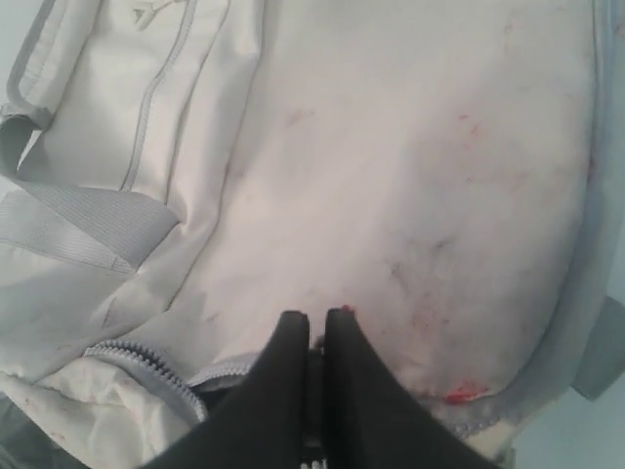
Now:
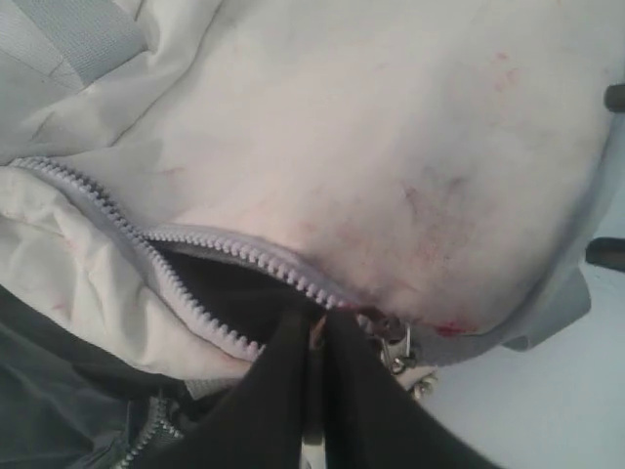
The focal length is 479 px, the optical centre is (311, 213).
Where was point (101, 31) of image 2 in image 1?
[139, 221]
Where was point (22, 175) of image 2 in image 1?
[91, 362]
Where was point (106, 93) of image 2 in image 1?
[153, 268]
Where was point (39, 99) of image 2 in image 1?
[105, 290]
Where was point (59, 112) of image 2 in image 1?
[119, 297]
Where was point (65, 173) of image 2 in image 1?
[122, 350]
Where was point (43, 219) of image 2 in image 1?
[108, 396]
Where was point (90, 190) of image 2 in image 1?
[142, 359]
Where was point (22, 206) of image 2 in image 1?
[92, 390]
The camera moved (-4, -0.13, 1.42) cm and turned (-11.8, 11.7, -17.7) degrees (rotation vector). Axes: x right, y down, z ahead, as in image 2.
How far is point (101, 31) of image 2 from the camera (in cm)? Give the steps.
Match in image 1: (139, 221)
Lens distortion: small
Without the rotation = (139, 221) rotated by (11.8, -11.7, 17.7) degrees = (35, 41)
Shift in x = 35 − 101 = -66 px
Pixels from centre = 35 − 311 = -276 px
Depth = (focal length × move right − pixels from centre × move ahead) / shift = (479 × (-4) − (-276) × 1.42) / (-66) = (-1916 − (-391.92)) / (-66) = -1524.08 / (-66) = 23.1 cm
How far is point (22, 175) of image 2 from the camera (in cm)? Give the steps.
Match in image 1: (91, 362)
Lens distortion: small
Without the rotation = (91, 362) rotated by (11.8, -11.7, 17.7) degrees = (-56, 176)
Shift in x = -56 − 22 = -78 px
Pixels from centre = -56 − 311 = -367 px
Depth = (focal length × move right − pixels from centre × move ahead) / shift = (479 × (-4) − (-367) × 1.42) / (-78) = (-1916 − (-521.14)) / (-78) = -1394.86 / (-78) = 17.9 cm
